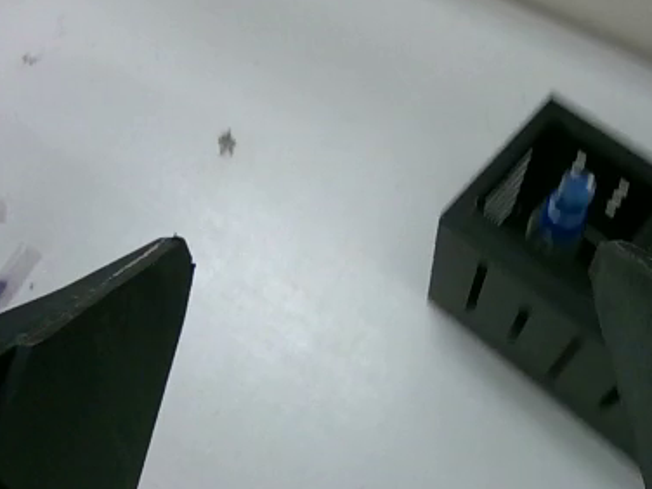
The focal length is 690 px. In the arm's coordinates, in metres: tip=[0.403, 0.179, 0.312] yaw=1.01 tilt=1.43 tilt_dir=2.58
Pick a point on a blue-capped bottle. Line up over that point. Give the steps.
Blue-capped bottle: at (557, 222)
Going straight down, the gripper lands at: (384, 472)
Offset right in the picture: about 0.090 m
Offset up in the picture: about 0.104 m
Picture right, in the arm's axes = (cos(yaw), sin(yaw)) = (cos(1.01), sin(1.01)) = (0.532, 0.847)
Picture up, in the arm's axes = (-sin(yaw), cos(yaw)) = (-0.847, 0.532)
Move = offset right * picture right + offset up * picture up = 0.090 * (0.532, 0.847) + 0.104 * (-0.847, 0.532) = (-0.040, 0.132) m
Target = tip + move = (0.403, 0.179) + (-0.040, 0.132) = (0.363, 0.311) m
Length of the move = sqrt((-0.040)^2 + 0.132^2) = 0.138 m
Lined up before the move (within 0.02 m)? 0.138 >= 0.02, so no
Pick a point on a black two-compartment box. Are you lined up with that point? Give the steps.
Black two-compartment box: at (522, 299)
Going straight down, the gripper lands at: (384, 472)
Offset right in the picture: about 0.072 m
Offset up in the picture: about 0.070 m
Picture right, in the arm's axes = (cos(yaw), sin(yaw)) = (cos(1.01), sin(1.01)) = (0.532, 0.847)
Picture up, in the arm's axes = (-sin(yaw), cos(yaw)) = (-0.847, 0.532)
Move = offset right * picture right + offset up * picture up = 0.072 * (0.532, 0.847) + 0.070 * (-0.847, 0.532) = (-0.021, 0.098) m
Target = tip + move = (0.403, 0.179) + (-0.021, 0.098) = (0.382, 0.277) m
Length of the move = sqrt((-0.021)^2 + 0.098^2) = 0.100 m
Lined up (within 0.02 m)? 0.100 >= 0.02, so no
